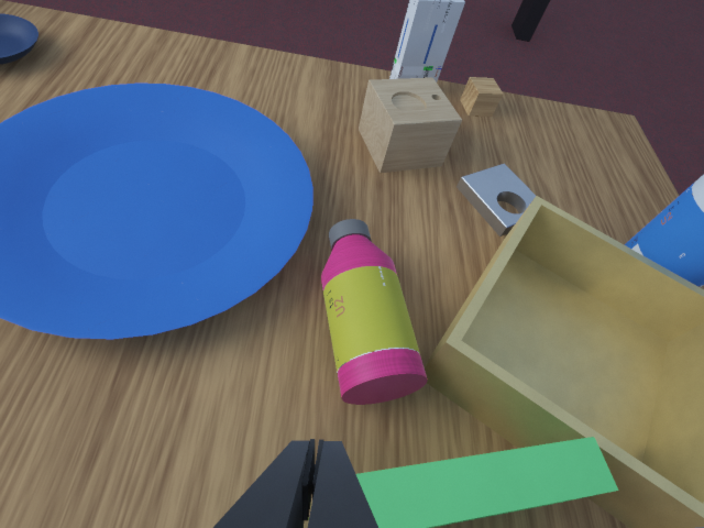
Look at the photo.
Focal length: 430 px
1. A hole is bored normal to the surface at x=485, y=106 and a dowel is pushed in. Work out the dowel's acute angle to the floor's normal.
90 deg
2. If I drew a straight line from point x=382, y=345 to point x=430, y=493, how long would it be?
7.9 cm
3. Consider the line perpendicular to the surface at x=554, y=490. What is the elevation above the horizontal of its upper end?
90 deg
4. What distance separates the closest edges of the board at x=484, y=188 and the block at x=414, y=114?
2.9 cm
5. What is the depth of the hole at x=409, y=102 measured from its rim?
0.3 cm
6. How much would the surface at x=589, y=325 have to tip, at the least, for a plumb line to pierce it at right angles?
0 deg
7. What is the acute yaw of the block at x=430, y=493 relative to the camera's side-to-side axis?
9 deg
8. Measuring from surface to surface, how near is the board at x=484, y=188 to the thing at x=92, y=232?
14.4 cm
